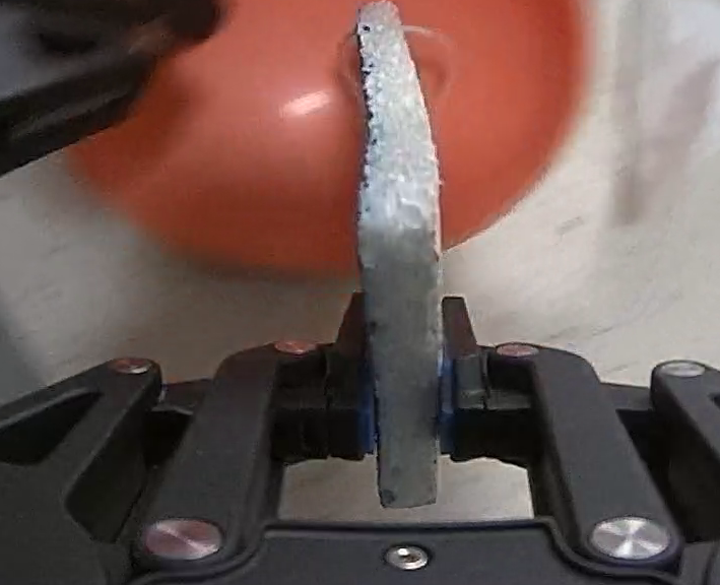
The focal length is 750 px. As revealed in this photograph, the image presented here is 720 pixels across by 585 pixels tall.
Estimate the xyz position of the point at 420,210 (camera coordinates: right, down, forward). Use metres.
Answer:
(0.008, -0.011, 0.097)

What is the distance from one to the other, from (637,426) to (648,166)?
19.7 cm

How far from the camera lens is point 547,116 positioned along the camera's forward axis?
0.191m

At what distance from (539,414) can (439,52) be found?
0.458 ft

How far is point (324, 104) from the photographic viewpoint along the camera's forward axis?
0.697ft

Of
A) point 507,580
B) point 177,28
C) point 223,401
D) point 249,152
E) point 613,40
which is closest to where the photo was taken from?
point 507,580

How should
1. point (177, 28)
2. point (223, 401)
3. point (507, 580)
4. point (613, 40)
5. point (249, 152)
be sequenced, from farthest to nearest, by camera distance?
point (613, 40), point (249, 152), point (177, 28), point (223, 401), point (507, 580)

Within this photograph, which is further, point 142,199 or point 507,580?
point 142,199

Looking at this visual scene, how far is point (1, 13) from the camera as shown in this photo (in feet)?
0.395

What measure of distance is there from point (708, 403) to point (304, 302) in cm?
16.0

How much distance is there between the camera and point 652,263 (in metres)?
0.252

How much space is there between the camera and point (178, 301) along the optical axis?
0.735ft

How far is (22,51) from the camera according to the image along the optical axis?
11.7 centimetres

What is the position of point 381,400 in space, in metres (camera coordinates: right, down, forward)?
(0.003, 0.015, 0.101)

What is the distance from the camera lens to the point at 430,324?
9.9 cm

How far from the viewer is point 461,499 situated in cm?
20.9

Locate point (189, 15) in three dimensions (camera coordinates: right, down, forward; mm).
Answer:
(-45, -70, 184)

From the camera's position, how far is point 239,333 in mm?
223

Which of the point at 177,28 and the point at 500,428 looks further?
the point at 177,28

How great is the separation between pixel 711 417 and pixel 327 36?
163mm

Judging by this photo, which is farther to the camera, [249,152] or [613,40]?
[613,40]

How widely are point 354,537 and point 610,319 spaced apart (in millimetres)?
196

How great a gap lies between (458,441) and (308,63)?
141mm
